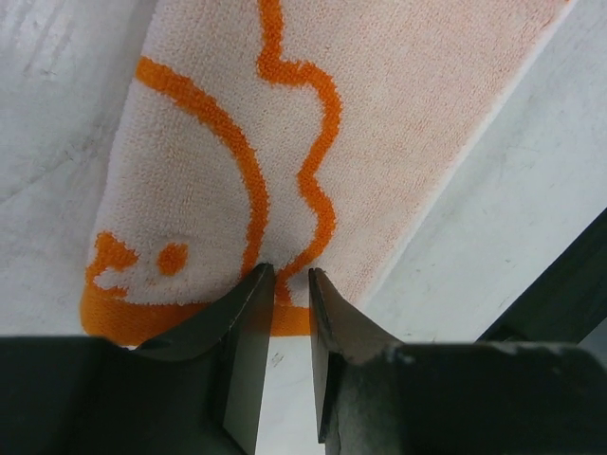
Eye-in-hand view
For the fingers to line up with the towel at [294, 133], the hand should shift 0.1 in right.
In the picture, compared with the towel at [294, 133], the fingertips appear lower.
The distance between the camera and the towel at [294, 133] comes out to 4.8 in.
